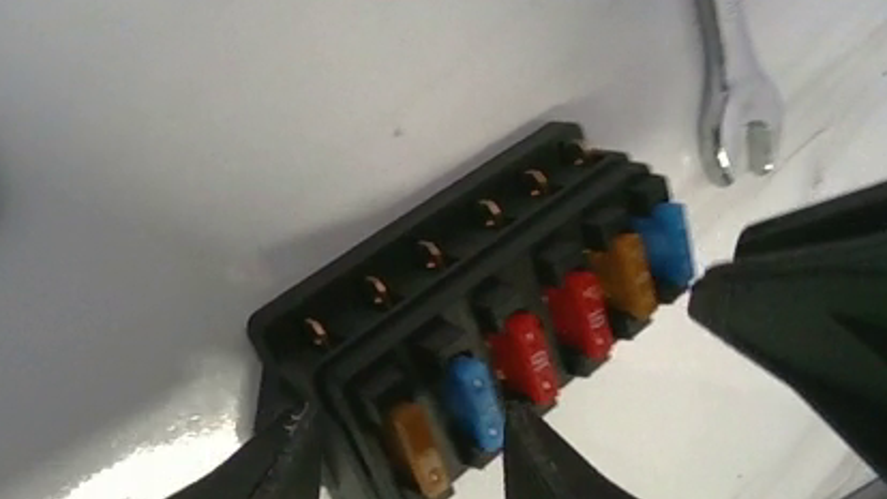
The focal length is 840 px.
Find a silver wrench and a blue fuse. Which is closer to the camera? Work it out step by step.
Silver wrench: at (742, 101), depth ≈ 24.3 cm
Blue fuse: at (470, 395), depth ≈ 15.7 cm
Depths: 15.7 < 24.3
Closer to the camera: blue fuse
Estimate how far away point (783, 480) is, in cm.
30.8
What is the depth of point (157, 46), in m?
0.147
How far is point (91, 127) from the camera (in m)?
0.143
